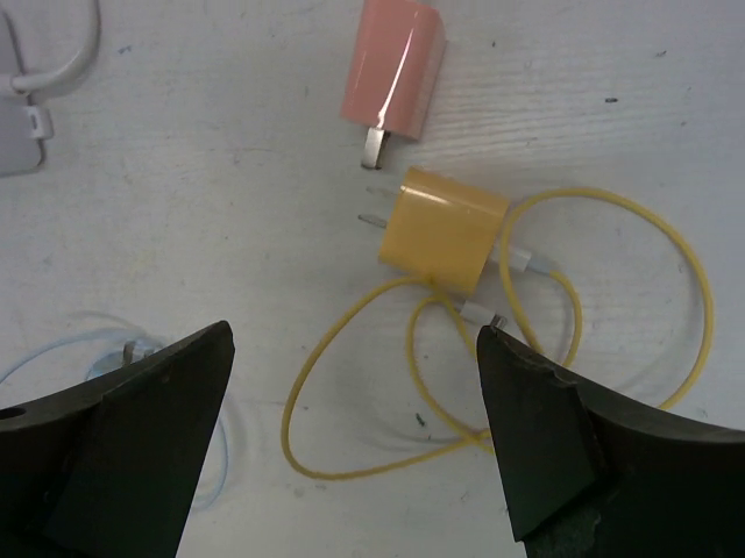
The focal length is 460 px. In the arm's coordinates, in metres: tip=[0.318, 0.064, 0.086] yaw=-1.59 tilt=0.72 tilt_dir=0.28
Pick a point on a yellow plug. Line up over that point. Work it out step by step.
Yellow plug: pixel (445, 230)
Going straight down, the gripper lands at: (397, 292)
Gap right in the image ≈ 0.024 m
Gap up in the image ≈ 0.031 m
Image right, in the arm's axes = (cos(yaw), sin(yaw)) = (cos(-1.59), sin(-1.59)) = (-0.019, -1.000)
Image up, in the arm's axes = (-sin(yaw), cos(yaw)) = (1.000, -0.019)
Move = gap right * image right + gap up * image up = 0.024 * (-0.019, -1.000) + 0.031 * (1.000, -0.019) = (0.031, -0.025) m
New position = tip + move = (0.318, 0.064) + (0.031, -0.025) = (0.349, 0.039) m
Length of the move = sqrt(0.031^2 + (-0.025)^2) = 0.040 m
Lined up to begin with (within 0.02 m)? 0.040 >= 0.02, so no
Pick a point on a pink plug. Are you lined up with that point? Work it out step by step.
Pink plug: pixel (396, 72)
Going straight down, the gripper lands at: (397, 292)
Gap right in the image ≈ 0.007 m
Gap up in the image ≈ 0.086 m
Image right, in the arm's axes = (cos(yaw), sin(yaw)) = (cos(-1.59), sin(-1.59)) = (-0.019, -1.000)
Image up, in the arm's axes = (-sin(yaw), cos(yaw)) = (1.000, -0.019)
Move = gap right * image right + gap up * image up = 0.007 * (-0.019, -1.000) + 0.086 * (1.000, -0.019) = (0.086, -0.009) m
New position = tip + move = (0.318, 0.064) + (0.086, -0.009) = (0.404, 0.055) m
Length of the move = sqrt(0.086^2 + (-0.009)^2) = 0.086 m
Lined up (within 0.02 m)? 0.086 >= 0.02, so no
